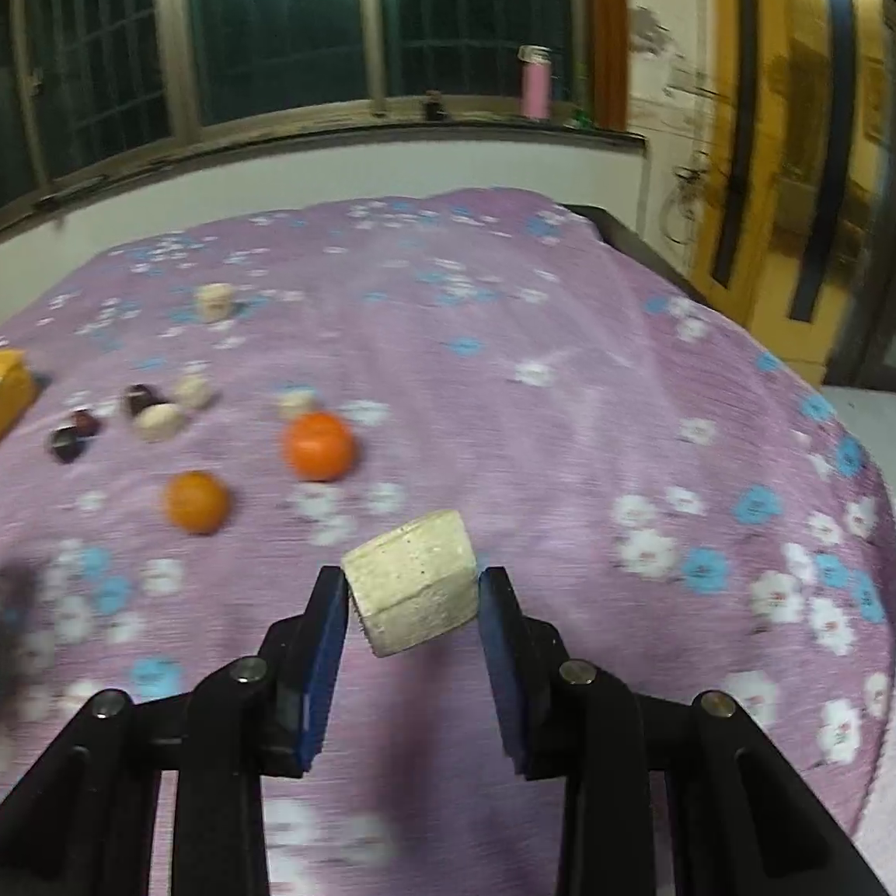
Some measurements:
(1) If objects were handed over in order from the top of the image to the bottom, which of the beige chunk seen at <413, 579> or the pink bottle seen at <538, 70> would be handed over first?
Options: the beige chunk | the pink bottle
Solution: the pink bottle
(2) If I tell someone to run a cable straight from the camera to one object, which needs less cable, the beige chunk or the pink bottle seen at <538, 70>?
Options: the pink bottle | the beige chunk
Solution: the beige chunk
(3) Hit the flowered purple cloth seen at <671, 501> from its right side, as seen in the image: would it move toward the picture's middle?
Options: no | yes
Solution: yes
